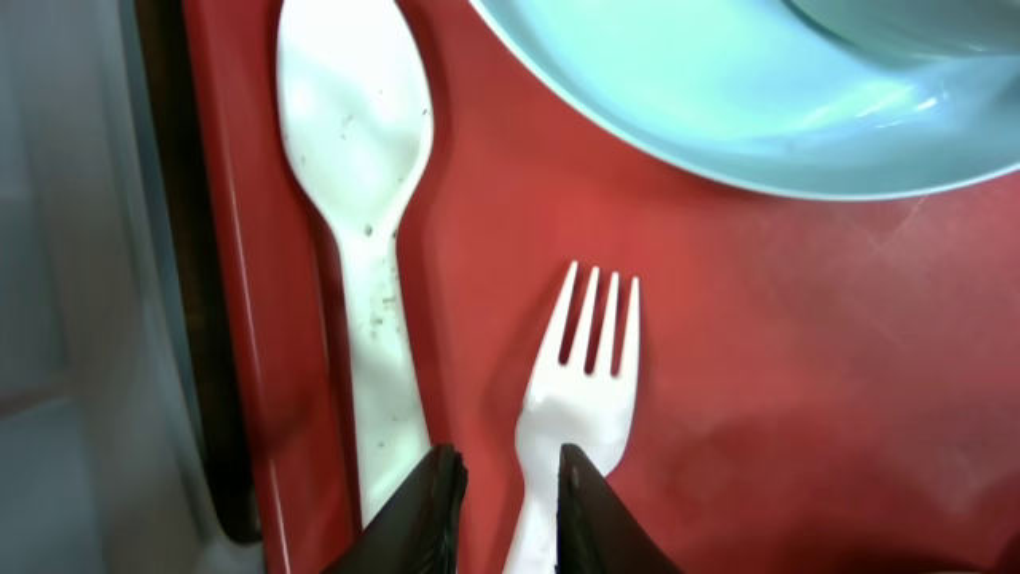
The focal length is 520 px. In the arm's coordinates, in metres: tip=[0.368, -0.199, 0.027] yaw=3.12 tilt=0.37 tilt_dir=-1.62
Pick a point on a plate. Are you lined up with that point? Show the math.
Plate: at (749, 96)
Going straight down, the gripper lands at: (505, 412)
Error right in the picture ≈ 0.053 m
Error up in the picture ≈ 0.075 m
Picture right, in the arm's axes = (cos(yaw), sin(yaw)) = (cos(3.12), sin(3.12)) = (-1.000, 0.022)
Picture up, in the arm's axes = (-sin(yaw), cos(yaw)) = (-0.022, -1.000)
Move = error right × picture right + error up × picture up = 0.053 × (-1.000, 0.022) + 0.075 × (-0.022, -1.000) = (-0.055, -0.074) m
Target = tip + move = (0.368, -0.199) + (-0.055, -0.074) = (0.313, -0.273) m
Length of the move = √((-0.055)² + (-0.074)²) = 0.092 m
Lined up (within 0.02 m)? 0.092 ≥ 0.02, so no
